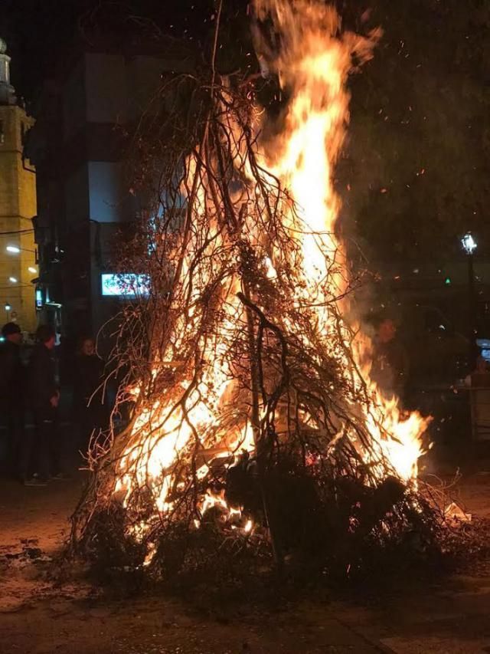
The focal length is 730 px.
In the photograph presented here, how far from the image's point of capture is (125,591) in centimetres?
476

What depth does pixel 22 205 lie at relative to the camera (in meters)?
55.5

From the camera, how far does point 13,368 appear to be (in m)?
9.70

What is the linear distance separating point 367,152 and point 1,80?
52355mm

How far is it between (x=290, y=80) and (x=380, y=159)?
2766mm

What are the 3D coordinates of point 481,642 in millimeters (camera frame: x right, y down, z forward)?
(1277, 1706, 3934)

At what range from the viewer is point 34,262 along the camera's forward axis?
178ft

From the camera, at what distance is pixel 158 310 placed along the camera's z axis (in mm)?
5449

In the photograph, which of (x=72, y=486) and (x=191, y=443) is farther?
(x=72, y=486)

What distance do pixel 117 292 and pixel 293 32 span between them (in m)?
2.96

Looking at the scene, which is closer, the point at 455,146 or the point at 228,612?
the point at 228,612

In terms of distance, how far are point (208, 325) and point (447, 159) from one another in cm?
566

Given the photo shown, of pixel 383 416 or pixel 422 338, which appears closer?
pixel 383 416

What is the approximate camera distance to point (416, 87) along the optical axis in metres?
8.93

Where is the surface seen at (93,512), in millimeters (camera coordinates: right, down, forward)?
(-1093, 1339, 5258)

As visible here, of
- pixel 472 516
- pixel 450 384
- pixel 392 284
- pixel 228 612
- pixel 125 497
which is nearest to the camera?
pixel 228 612

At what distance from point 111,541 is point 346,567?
1.64 metres

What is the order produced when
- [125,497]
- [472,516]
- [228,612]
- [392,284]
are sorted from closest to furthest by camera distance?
[228,612]
[125,497]
[472,516]
[392,284]

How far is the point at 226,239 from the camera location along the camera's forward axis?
5355 millimetres

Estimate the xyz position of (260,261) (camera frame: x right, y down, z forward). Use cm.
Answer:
(11, -47, 516)

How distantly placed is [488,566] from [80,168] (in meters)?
23.5

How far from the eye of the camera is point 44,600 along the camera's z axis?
480 centimetres

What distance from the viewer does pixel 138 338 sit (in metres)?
5.59
